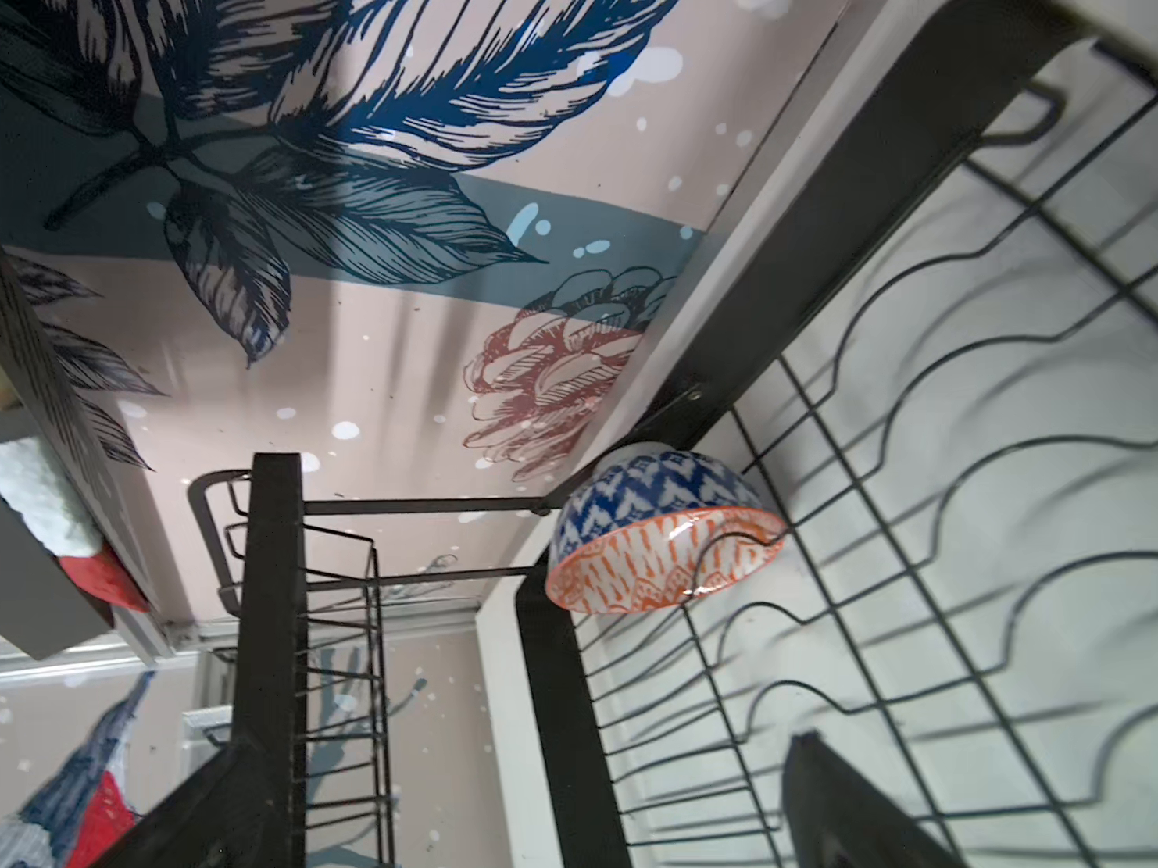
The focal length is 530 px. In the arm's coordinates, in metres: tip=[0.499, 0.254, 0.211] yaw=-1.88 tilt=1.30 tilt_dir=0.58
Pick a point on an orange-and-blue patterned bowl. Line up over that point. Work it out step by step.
Orange-and-blue patterned bowl: pixel (669, 512)
Going straight down, the gripper lands at: (1098, 679)
Gap right in the picture: about -0.082 m
Gap up in the picture: about 0.053 m
Picture right, in the arm's axes = (cos(yaw), sin(yaw)) = (cos(-1.88), sin(-1.88)) = (-0.304, -0.953)
Picture up, in the arm's axes = (-sin(yaw), cos(yaw)) = (0.953, -0.304)
Move = gap right * picture right + gap up * picture up = -0.082 * (-0.304, -0.953) + 0.053 * (0.953, -0.304) = (0.075, 0.062) m
Target = tip + move = (0.499, 0.254) + (0.075, 0.062) = (0.574, 0.316) m
Distance to move = sqrt(0.075^2 + 0.062^2) = 0.097 m
Lined up before the move (within 0.02 m)? 0.097 >= 0.02, so no
